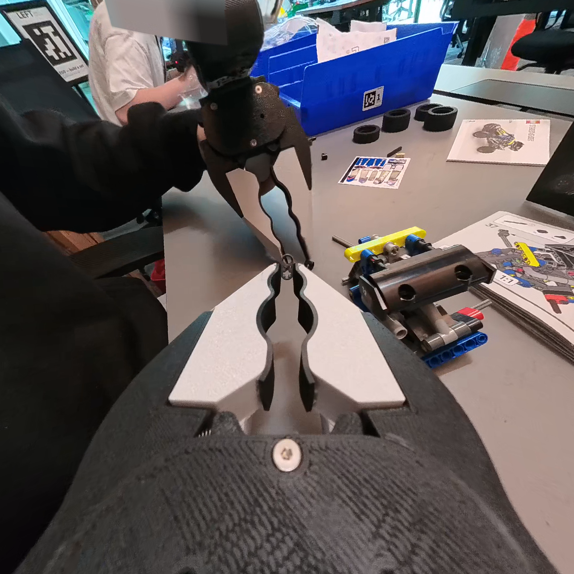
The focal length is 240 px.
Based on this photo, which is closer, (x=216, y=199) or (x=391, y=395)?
(x=391, y=395)

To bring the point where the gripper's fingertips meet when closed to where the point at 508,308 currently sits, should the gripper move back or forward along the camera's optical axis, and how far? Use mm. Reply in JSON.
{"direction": "forward", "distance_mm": 22}

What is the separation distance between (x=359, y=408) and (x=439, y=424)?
19 mm

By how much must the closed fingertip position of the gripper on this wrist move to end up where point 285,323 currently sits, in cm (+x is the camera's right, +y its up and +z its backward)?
(-0.1, -4.5, -5.2)

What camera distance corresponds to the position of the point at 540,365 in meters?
0.152

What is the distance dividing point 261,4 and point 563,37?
1.896 meters

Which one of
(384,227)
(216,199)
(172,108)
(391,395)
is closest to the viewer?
(391,395)

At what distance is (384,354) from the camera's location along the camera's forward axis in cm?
7.6

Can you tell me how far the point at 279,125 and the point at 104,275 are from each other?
322mm

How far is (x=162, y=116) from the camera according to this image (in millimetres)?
271

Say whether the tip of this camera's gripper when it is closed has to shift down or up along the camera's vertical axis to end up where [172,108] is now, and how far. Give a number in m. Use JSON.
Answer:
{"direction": "up", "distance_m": 0.575}

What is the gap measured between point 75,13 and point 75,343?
20.329 feet

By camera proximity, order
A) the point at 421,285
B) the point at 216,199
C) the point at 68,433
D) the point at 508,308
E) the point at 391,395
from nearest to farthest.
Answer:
1. the point at 391,395
2. the point at 421,285
3. the point at 68,433
4. the point at 508,308
5. the point at 216,199

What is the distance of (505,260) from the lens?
19.5 centimetres

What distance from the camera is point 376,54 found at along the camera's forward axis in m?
0.395

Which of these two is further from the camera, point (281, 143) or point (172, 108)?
point (172, 108)

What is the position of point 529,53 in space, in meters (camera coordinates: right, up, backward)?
(1.588, 1.531, -1.578)

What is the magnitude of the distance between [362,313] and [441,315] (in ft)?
0.248

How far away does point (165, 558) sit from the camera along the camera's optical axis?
38 mm

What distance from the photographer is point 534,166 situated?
284 millimetres

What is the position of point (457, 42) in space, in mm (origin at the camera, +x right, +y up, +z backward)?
(2285, 3272, -3220)

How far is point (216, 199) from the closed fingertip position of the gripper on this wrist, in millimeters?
268

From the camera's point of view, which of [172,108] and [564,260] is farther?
[172,108]

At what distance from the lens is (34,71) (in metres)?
1.055

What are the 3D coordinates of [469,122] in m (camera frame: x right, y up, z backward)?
(0.283, 0.255, -0.374)

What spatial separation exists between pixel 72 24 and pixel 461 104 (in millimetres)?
5889

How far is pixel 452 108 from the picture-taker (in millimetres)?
379
